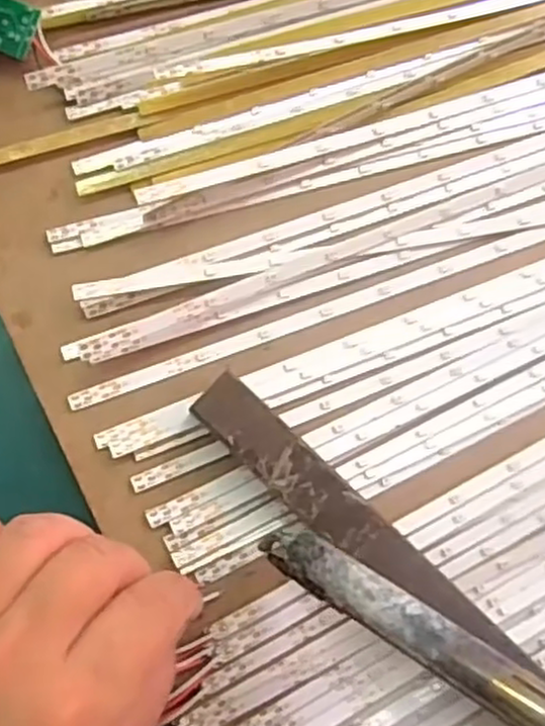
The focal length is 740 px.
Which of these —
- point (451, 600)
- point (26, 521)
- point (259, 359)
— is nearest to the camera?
point (26, 521)

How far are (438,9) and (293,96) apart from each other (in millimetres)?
72

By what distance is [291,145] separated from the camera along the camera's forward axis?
0.960 ft

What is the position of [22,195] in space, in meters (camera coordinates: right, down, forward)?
(-0.099, -0.066, 0.286)

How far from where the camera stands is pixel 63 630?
203 mm

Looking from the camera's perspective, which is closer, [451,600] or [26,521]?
[26,521]

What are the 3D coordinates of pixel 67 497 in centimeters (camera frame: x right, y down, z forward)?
(-7.5, 4.9, 26.3)

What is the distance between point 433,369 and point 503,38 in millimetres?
143

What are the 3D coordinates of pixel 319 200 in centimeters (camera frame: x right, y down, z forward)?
(1.8, -6.4, 29.7)

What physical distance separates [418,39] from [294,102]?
58 millimetres

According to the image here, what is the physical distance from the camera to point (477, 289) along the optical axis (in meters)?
0.30

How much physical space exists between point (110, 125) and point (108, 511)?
153mm

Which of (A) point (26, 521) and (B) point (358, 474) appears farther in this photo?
(B) point (358, 474)

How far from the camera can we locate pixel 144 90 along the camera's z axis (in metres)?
0.30

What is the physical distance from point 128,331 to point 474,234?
142 mm

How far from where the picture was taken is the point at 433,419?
0.930 feet

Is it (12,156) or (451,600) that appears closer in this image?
(451,600)

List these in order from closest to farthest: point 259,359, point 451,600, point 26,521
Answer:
point 26,521
point 451,600
point 259,359

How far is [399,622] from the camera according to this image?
210 mm

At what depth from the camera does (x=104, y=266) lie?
0.28 metres

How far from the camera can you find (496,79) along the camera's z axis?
0.32m

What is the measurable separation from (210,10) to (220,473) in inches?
7.62

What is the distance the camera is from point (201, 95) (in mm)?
299
